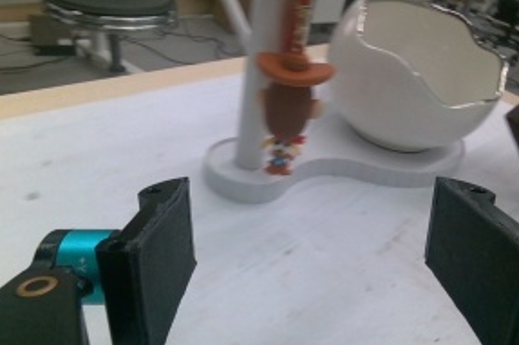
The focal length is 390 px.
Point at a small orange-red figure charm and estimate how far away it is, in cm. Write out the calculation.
Location: (293, 73)
Edges: (270, 82), (329, 77)
Span in pixels = sqrt((329 - 270)^2 + (82 - 77)^2) = 59 px
Physical span: about 3.0 cm
Distance = focal length * physical span / span in pixels = 390 * 3.0 / 59 = 19.8 cm
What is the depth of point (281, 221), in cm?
24.6
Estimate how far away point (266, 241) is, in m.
0.230
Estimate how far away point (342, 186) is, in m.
0.286
